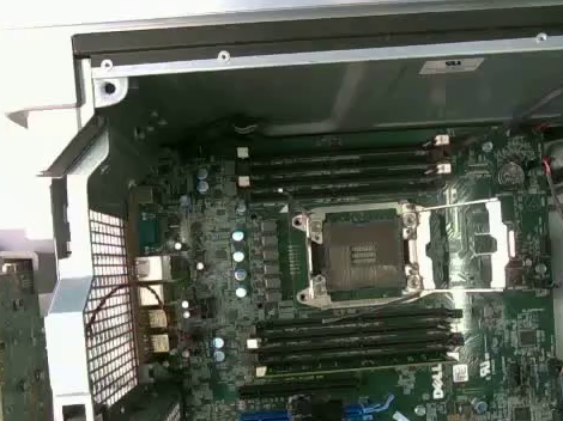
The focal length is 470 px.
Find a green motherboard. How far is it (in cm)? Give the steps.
Location: (365, 270)
Endpoints: (158, 323), (551, 304)
Size in pixels = √((551 − 158)² + (323 − 304)²) = 393 px
True size ≈ 29.3 cm
Depth = focal length × true size / size in pixels = 470 × 29.3 / 393 = 35.0 cm
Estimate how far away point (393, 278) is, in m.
0.35
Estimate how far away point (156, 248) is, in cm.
34.2
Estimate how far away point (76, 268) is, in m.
0.21
